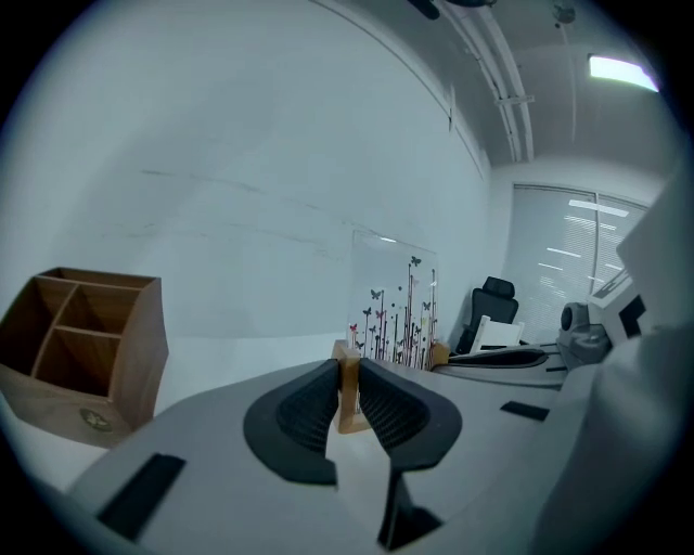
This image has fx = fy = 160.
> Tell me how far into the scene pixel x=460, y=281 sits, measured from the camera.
About 51.5 in
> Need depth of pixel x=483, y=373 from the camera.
About 3.2 in
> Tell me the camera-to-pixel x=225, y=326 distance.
About 15.8 in
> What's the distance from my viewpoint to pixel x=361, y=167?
About 21.2 in
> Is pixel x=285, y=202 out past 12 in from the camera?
Yes
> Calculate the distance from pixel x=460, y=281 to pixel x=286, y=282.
About 57.5 in
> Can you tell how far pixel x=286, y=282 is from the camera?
About 19.1 in
